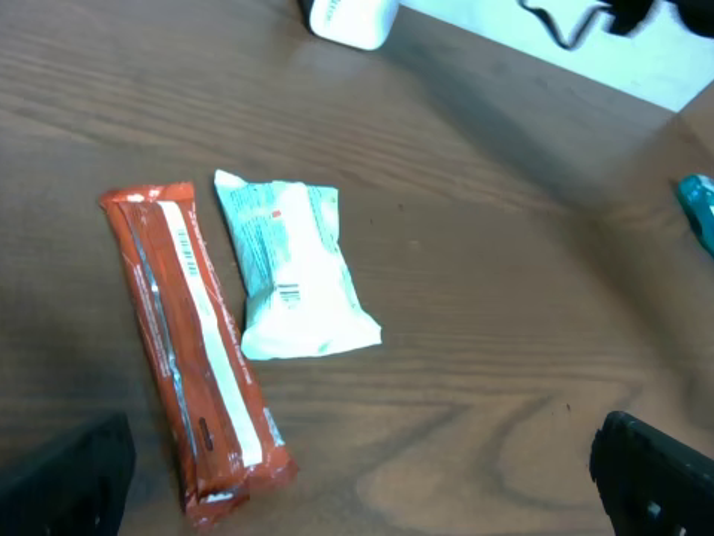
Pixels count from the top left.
**Estimate the distance from the camera to the spot at pixel (362, 48). Report lengths in cm. Just the number.**
49.7

**In this picture, how far from the camera is the spot at pixel (113, 93)? Report lengths in cm. Just the number.**
31.5

**Between the spot at pixel (241, 188) and the spot at pixel (574, 514), how far is it? Report lengths in cm. Just the number.**
28.7

